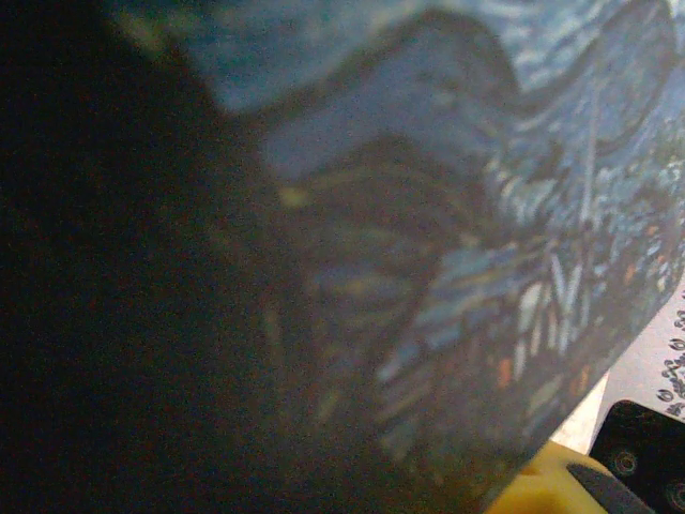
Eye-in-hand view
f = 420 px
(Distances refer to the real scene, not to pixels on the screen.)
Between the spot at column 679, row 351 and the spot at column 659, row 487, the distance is 17.4 inches.
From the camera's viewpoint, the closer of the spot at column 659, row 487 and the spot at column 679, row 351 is the spot at column 659, row 487.
